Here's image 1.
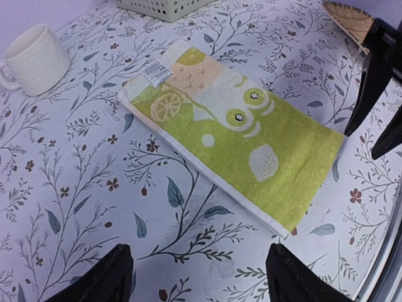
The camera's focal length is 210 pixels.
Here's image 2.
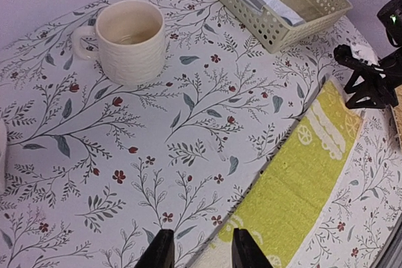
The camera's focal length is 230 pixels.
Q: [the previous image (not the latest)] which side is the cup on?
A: left
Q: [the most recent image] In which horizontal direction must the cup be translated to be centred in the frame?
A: right
